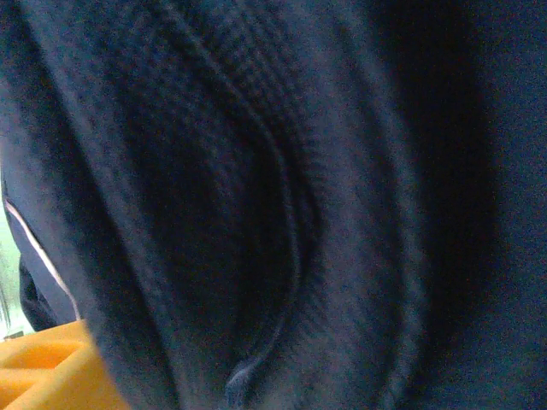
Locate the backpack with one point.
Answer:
(342,171)

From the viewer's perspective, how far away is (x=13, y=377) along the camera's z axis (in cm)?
6.0

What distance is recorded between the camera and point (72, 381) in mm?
60

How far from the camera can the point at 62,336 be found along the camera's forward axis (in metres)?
0.074
